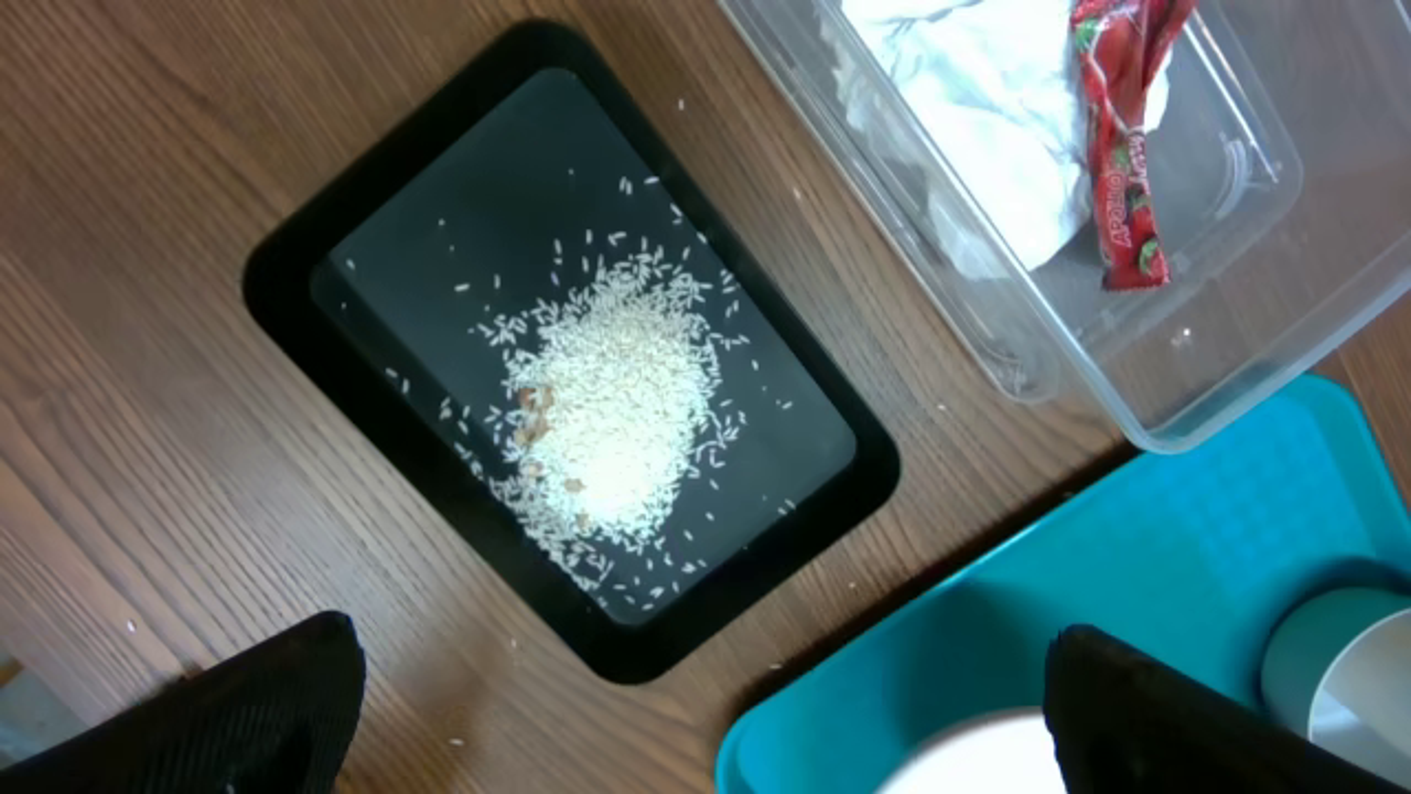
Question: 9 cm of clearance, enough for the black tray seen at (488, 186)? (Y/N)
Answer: N

